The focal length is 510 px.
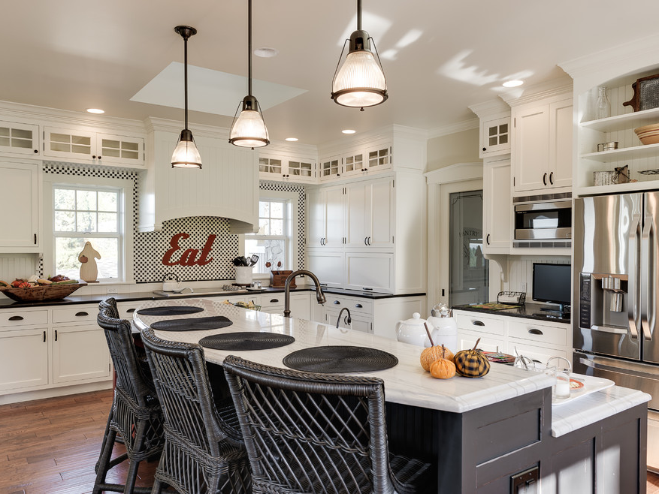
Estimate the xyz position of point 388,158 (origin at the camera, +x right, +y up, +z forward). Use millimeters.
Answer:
(624, 932, 5351)

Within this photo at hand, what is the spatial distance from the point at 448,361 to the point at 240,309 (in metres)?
1.89

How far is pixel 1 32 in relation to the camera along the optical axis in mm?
3004

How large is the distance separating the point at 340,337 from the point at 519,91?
9.50 feet

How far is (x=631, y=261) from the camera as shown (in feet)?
10.5

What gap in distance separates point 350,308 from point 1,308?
3.34 m

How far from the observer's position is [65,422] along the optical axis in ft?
12.8

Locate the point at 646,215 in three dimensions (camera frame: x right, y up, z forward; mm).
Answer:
(1923, 189, 3123)

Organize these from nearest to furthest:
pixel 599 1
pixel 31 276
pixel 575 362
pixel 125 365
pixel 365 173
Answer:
pixel 125 365 < pixel 599 1 < pixel 575 362 < pixel 31 276 < pixel 365 173

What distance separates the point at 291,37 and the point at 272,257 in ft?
12.5

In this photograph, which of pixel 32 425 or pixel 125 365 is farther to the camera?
pixel 32 425

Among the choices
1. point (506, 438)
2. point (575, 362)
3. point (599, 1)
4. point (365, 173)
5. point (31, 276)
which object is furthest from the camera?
point (365, 173)

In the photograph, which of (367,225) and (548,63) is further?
(367,225)

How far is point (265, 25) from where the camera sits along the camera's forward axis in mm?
2952

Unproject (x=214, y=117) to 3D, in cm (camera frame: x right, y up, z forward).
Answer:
(-115, 129, 500)

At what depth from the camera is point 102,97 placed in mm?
4330

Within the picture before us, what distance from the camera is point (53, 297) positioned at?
4.55 metres

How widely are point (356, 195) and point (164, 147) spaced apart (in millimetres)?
2163

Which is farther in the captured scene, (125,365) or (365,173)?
(365,173)

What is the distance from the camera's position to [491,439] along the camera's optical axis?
1.40 m

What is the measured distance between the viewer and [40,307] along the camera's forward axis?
4.41 metres

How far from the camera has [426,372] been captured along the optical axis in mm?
1598

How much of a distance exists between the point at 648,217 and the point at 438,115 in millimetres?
2252
